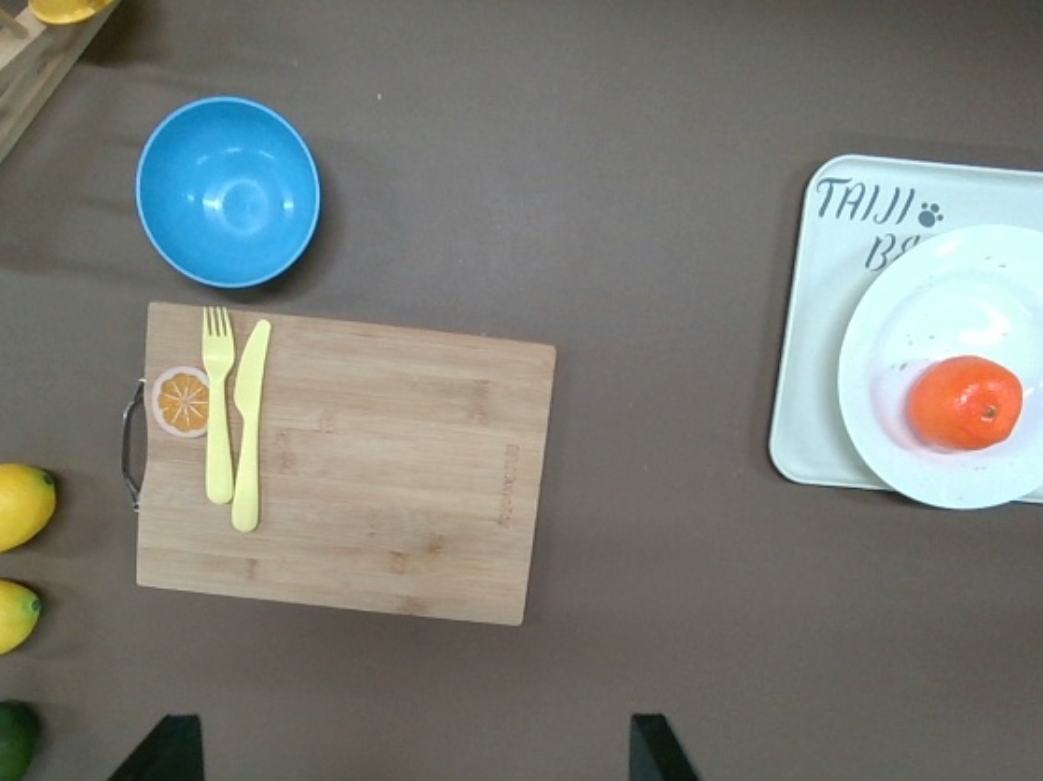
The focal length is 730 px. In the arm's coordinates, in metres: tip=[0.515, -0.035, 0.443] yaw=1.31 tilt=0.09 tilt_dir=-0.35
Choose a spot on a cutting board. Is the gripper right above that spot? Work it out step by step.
Cutting board: at (402, 438)
Going straight down, the gripper lands at: (455, 439)
Gap right in the image ≈ -0.043 m
Gap up in the image ≈ 0.003 m
Image right, in the arm's axes = (cos(yaw), sin(yaw)) = (cos(1.31), sin(1.31)) = (0.258, 0.966)
Image up, in the arm's axes = (-sin(yaw), cos(yaw)) = (-0.966, 0.258)
Move = gap right * image right + gap up * image up = -0.043 * (0.258, 0.966) + 0.003 * (-0.966, 0.258) = (-0.014, -0.041) m
New position = tip + move = (0.515, -0.035) + (-0.014, -0.041) = (0.501, -0.076) m
Length of the move = sqrt((-0.014)^2 + (-0.041)^2) = 0.043 m
Lined up (within 0.02 m)? 0.043 >= 0.02, so no
